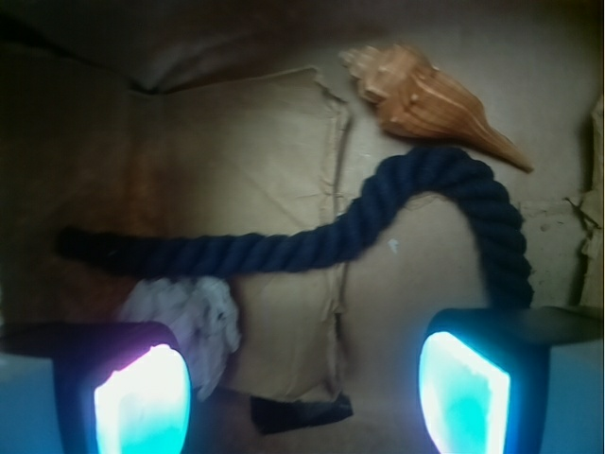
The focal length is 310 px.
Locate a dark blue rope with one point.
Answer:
[284, 248]

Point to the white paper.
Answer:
[194, 317]

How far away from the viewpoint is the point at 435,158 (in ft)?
0.358

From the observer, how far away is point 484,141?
0.353ft

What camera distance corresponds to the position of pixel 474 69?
10.9 centimetres

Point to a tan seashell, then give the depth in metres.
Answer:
(425, 98), 0.100 metres

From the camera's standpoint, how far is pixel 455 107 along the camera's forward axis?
0.328 ft

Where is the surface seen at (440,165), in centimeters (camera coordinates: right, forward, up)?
(5.5, 10.9, 2.3)

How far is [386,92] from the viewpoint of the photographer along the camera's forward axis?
104 millimetres

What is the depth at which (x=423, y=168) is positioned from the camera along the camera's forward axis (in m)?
0.110

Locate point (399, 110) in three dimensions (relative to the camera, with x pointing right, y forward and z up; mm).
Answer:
(38, 104, 41)

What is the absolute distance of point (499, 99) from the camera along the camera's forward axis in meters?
0.109

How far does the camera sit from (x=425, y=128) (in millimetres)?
106
